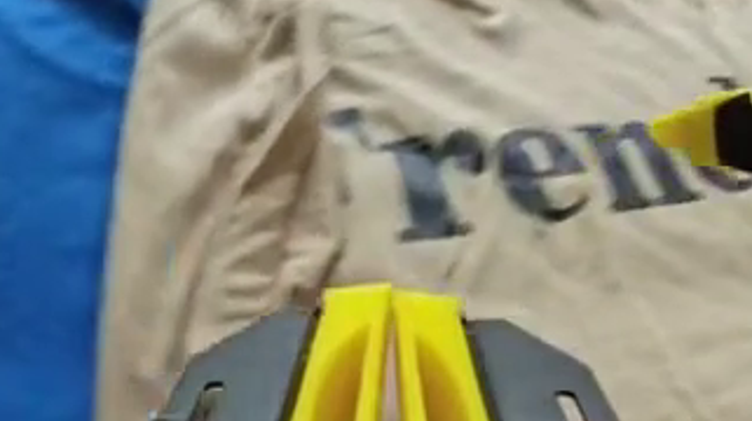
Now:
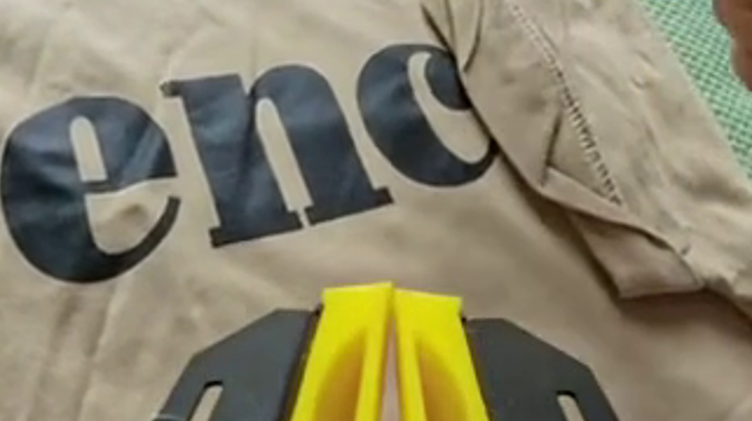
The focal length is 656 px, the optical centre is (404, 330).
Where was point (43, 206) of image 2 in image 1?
[521, 180]
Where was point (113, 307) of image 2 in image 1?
[561, 238]
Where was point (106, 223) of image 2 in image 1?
[555, 193]
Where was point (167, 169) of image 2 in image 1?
[581, 170]
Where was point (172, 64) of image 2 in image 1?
[572, 115]
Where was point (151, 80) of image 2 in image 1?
[564, 123]
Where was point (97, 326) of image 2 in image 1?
[554, 246]
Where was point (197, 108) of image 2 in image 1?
[591, 140]
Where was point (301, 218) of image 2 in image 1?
[656, 202]
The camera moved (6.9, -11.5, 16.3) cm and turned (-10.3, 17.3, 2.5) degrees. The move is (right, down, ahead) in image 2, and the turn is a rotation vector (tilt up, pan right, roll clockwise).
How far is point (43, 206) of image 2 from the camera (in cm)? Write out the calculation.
In image 1: (521, 180)
Lens distortion: too large to triangulate
Depth ≈ 19.5 cm
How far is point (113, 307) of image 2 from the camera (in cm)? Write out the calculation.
In image 1: (561, 238)
Lens distortion: too large to triangulate
Depth ≈ 19.7 cm
